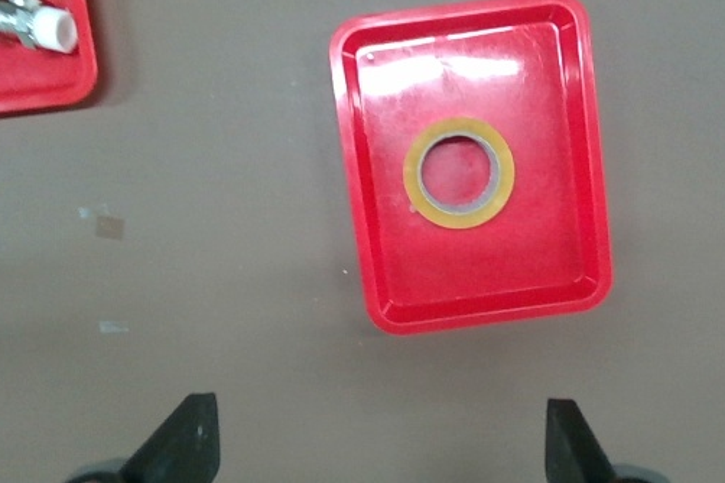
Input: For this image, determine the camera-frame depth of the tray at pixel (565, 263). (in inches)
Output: 24.5 inches.
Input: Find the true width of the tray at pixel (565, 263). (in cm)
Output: 26.5 centimeters.
